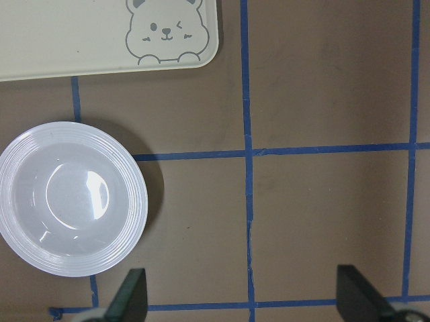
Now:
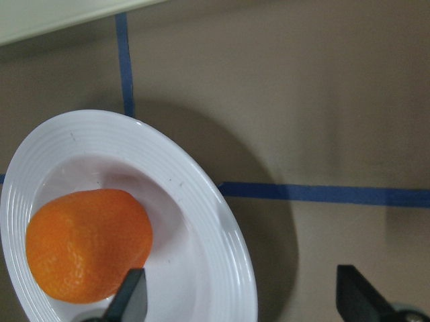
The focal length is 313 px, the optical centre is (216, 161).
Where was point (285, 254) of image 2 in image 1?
[158, 184]
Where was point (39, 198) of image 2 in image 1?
[21, 170]
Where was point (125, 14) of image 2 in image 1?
[77, 76]
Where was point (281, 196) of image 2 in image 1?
[155, 158]
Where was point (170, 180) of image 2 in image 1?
[107, 152]
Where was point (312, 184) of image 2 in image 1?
[168, 152]
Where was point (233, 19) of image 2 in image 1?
[132, 85]
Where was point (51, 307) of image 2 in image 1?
[25, 236]
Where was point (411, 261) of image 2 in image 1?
[204, 178]
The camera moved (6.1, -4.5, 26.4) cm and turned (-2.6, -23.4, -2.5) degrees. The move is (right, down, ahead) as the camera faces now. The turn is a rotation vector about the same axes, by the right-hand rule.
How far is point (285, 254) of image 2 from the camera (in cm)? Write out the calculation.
Match in image 1: (158, 184)
Lens distortion: small
With the camera's turn undone = (158, 184) rotated by (2.6, 23.4, 2.5) degrees = (287, 170)
Disparity in y = 170 - 254 = -84 px
Pixels from centre = 170 - 161 = 9 px
Depth = (focal length · move down - pixels from centre · move ahead) / disparity = (313 · (-4.5) - 9 · 26.4) / (-84) = (-1408.5 - 237.6) / (-84) = -1646.1 / (-84) = 19.6 cm
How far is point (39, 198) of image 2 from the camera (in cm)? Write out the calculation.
Match in image 1: (21, 170)
Lens distortion: small
With the camera's turn undone = (21, 170) rotated by (2.6, 23.4, 2.5) degrees = (169, 151)
Disparity in x = 169 - 39 = 130 px
Pixels from centre = 169 - 216 = -47 px
Depth = (focal length · move right - pixels from centre · move ahead) / disparity = (313 · 6.1 - (-47) · 26.4) / 130 = (1909.3 - (-1240.8)) / 130 = 3150.1 / 130 = 24.2 cm
